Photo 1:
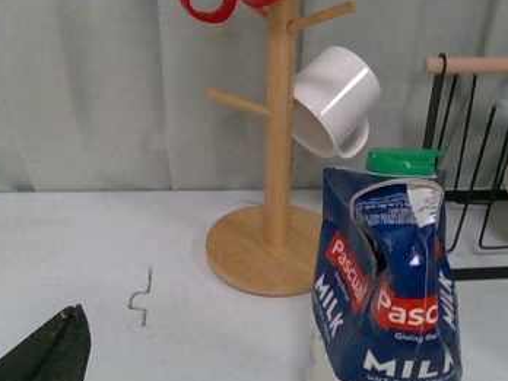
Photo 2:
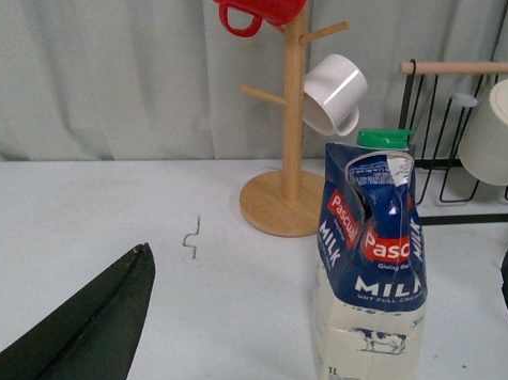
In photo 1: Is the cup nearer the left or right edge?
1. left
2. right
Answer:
2.
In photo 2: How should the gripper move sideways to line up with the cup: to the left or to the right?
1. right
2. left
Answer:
1.
